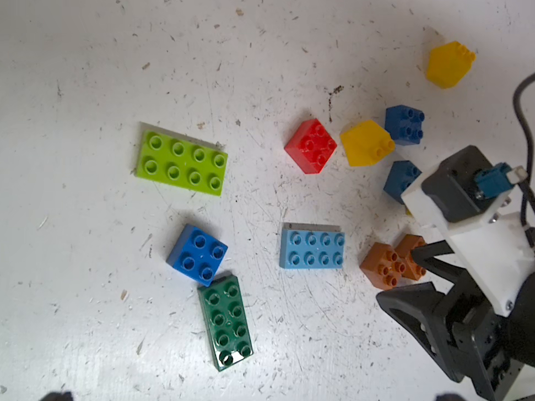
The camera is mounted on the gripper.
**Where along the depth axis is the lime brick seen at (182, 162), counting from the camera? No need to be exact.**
It's roughly 26 centimeters from the lens.

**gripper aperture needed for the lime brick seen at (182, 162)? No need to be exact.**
About 3 centimeters, judging by the image.

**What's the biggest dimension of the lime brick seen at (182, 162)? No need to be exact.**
around 6 centimeters

